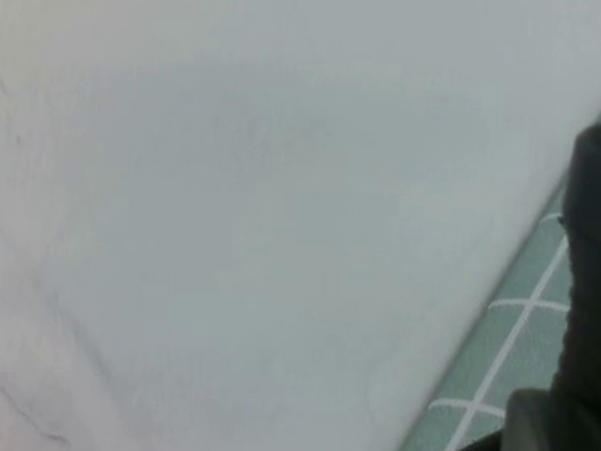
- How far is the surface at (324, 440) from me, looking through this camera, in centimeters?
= 28.3
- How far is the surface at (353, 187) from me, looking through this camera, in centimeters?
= 28.3
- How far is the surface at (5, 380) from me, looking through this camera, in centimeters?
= 19.4
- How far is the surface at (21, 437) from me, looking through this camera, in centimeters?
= 19.9
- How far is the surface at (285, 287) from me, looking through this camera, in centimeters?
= 26.2
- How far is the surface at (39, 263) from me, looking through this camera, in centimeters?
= 19.8
